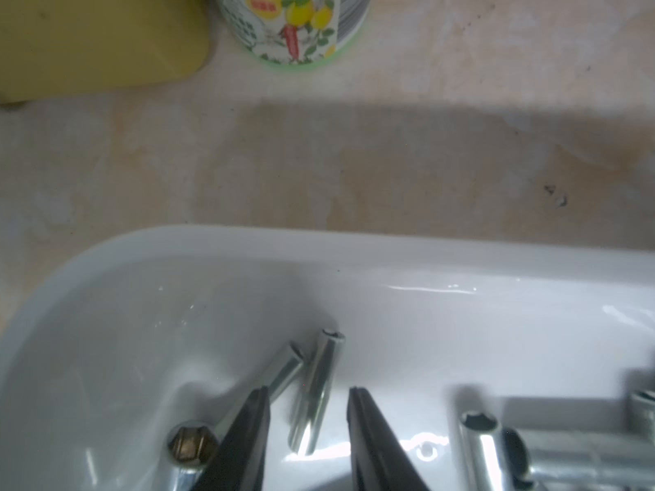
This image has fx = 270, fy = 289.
Question: Distance of the spot at pixel (x=378, y=441) from the lens? In inches, please.
Answer: 2.7 inches

Question: Give me the direct distance from the slim chrome socket near (x=325, y=361) to the spot at pixel (x=338, y=41). In inches, please.
Answer: 4.7 inches

Question: Guess how far the spot at pixel (x=314, y=184) is from the lens. In inches, please.
Answer: 4.7 inches

Question: What's the camera's distance to the slim chrome socket near (x=325, y=361)? In inches, please.
Answer: 4.4 inches

